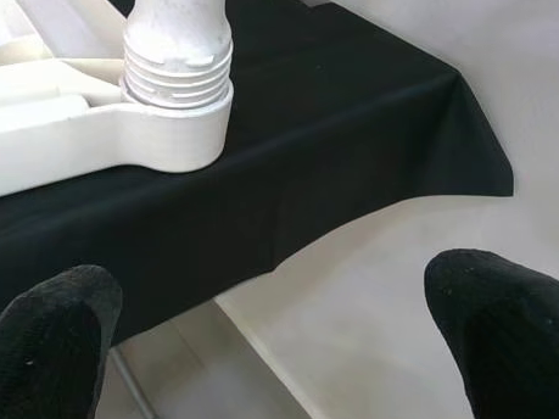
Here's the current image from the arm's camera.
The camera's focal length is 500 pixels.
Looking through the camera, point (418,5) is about forty-three centimetres away.
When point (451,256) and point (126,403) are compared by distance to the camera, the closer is point (451,256).
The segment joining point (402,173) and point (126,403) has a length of sixty-six centimetres.
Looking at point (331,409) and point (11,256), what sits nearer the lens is point (11,256).
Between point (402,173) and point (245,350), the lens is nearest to point (402,173).
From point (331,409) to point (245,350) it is nineteen centimetres.
